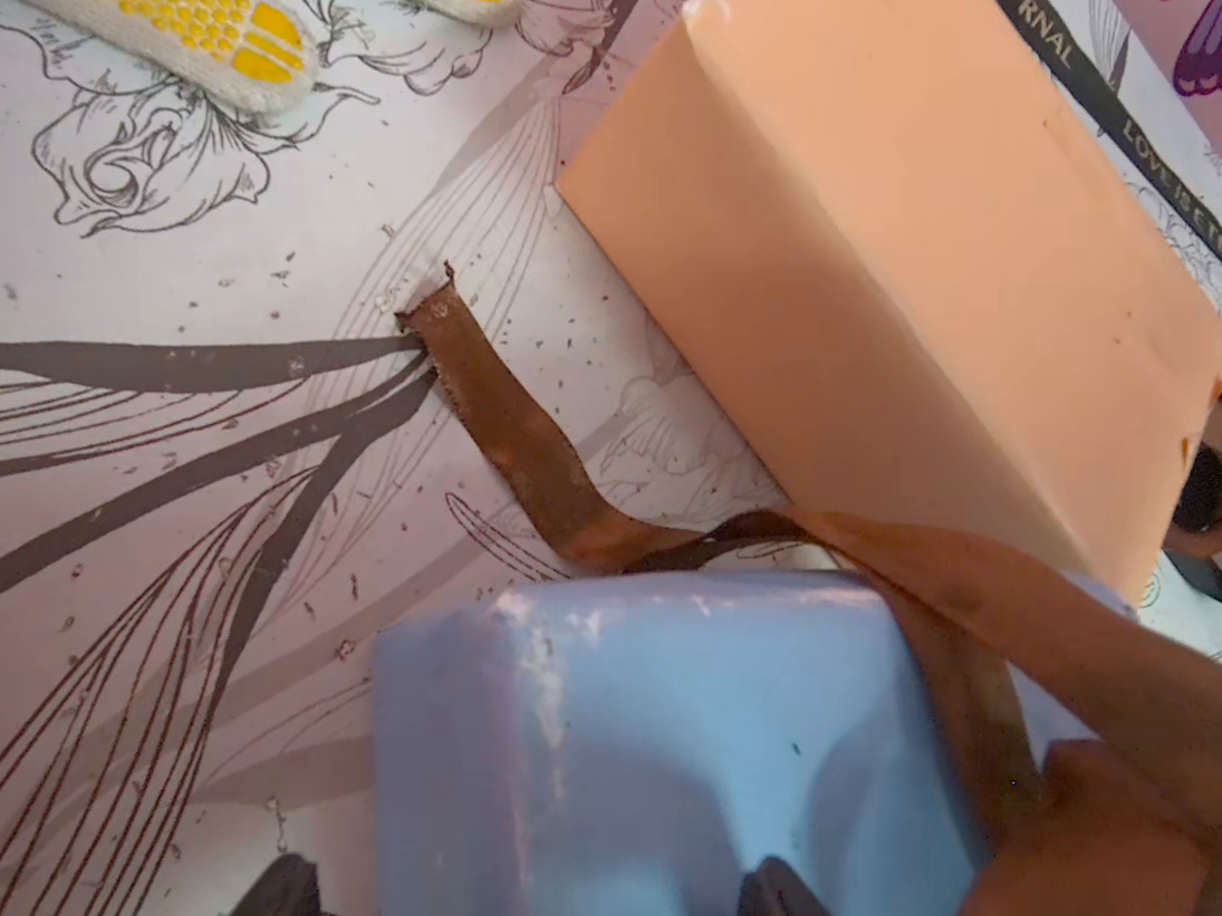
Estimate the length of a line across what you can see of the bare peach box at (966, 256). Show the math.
Real span ≈ 13.6 cm
Endpoints: (740, 428), (1104, 153)
Span in pixels = √((1104 − 740)² + (428 − 153)²) = 456 px
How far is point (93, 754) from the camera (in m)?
0.139
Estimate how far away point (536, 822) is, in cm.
8.7
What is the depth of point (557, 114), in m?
0.228
